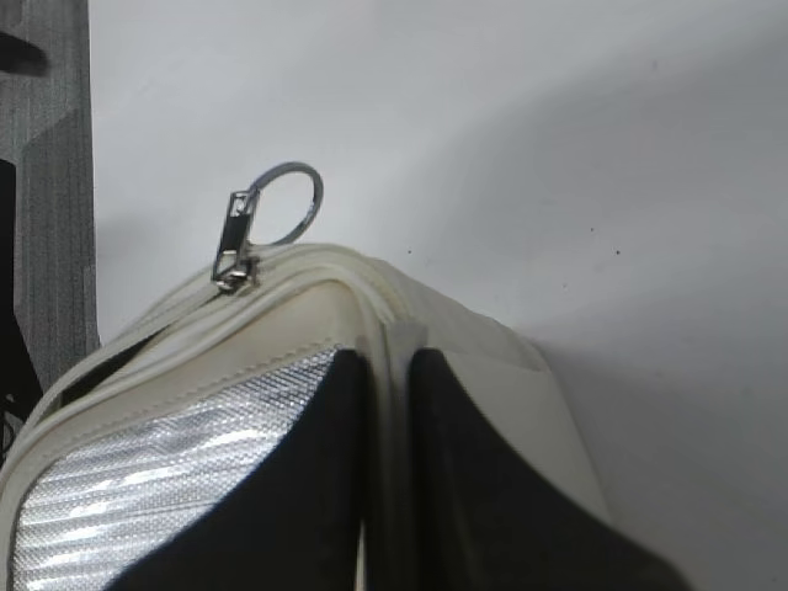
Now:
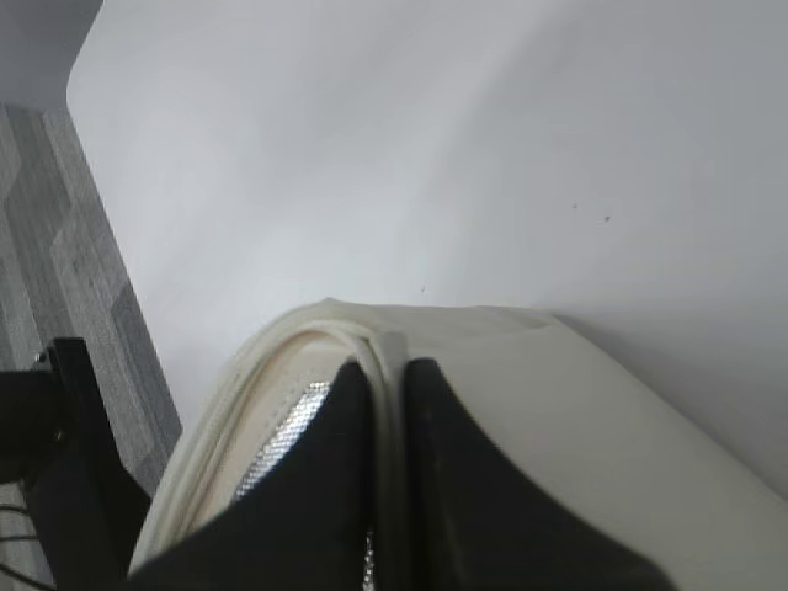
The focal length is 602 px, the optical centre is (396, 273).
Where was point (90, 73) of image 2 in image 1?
out of view
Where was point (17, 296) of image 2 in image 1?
out of view
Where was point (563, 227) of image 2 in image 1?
[573, 257]
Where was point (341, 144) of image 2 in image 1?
[381, 86]
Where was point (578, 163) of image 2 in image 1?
[612, 204]
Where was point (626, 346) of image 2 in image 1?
[588, 388]
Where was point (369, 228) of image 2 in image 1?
[378, 179]
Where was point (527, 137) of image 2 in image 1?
[573, 160]
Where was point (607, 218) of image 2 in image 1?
[619, 266]
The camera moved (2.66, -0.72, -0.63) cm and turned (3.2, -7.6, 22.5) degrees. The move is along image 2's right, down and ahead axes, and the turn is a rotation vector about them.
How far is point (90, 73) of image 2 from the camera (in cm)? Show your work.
Match in image 1: out of view, so can't triangulate
Depth ≈ 51.8 cm
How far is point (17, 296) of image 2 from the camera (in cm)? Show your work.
Match in image 1: out of view, so can't triangulate
Depth ≈ 288.0 cm
